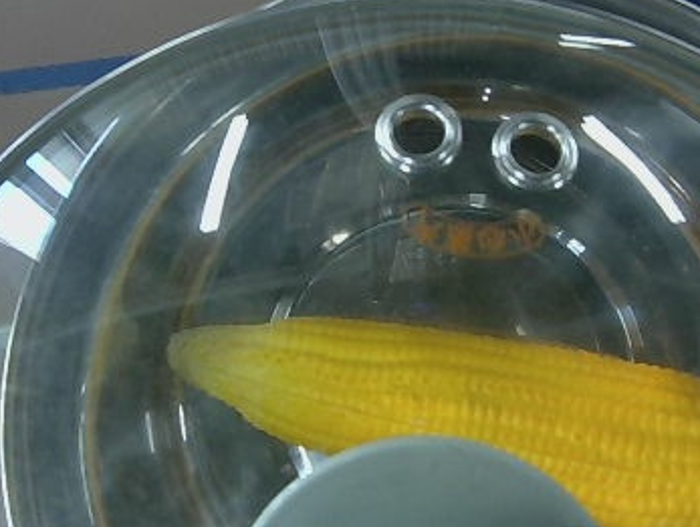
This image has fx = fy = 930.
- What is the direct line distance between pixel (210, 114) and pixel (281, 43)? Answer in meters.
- 0.025 metres.
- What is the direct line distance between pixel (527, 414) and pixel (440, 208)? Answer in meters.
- 0.066 metres.
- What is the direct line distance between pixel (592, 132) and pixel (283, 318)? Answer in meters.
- 0.110 metres.
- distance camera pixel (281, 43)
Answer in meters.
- 0.211 metres.
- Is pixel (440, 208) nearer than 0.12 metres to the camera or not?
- No.
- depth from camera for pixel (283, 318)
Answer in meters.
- 0.286 metres.
